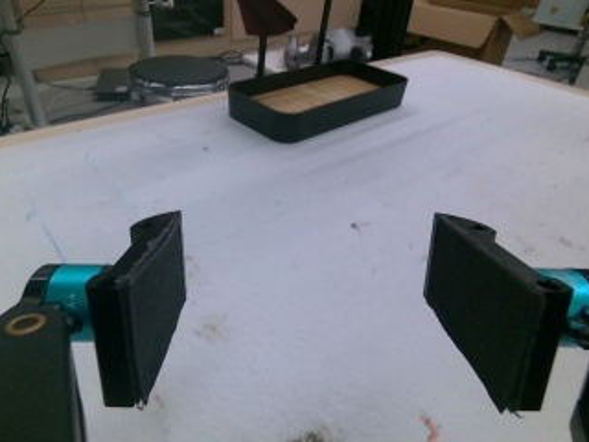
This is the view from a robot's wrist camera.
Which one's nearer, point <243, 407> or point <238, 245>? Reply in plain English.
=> Of point <243, 407> and point <238, 245>, the lower depth value goes to point <243, 407>.
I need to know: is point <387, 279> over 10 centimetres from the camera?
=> yep
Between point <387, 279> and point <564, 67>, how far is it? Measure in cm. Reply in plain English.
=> Measured in 3D, the distance from point <564, 67> to point <387, 279> is 385.9 centimetres.
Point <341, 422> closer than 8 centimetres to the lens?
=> nope
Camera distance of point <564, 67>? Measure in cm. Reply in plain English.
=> As far as I can tell, point <564, 67> is 326.4 centimetres from the camera.
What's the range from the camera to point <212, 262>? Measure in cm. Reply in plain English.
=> Seen from the camera, point <212, 262> lies at a depth of 23.8 centimetres.
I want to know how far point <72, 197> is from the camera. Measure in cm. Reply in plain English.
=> From the lens, point <72, 197> is about 27.6 centimetres away.
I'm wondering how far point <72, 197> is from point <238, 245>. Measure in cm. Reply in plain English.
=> From point <238, 245> to point <72, 197> it is 13.0 centimetres.
